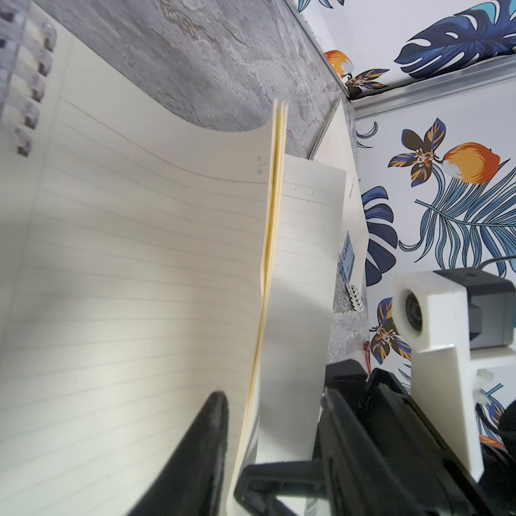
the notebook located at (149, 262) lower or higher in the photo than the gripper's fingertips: higher
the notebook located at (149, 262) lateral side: left
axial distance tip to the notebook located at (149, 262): 6 cm
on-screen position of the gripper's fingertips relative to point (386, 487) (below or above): above
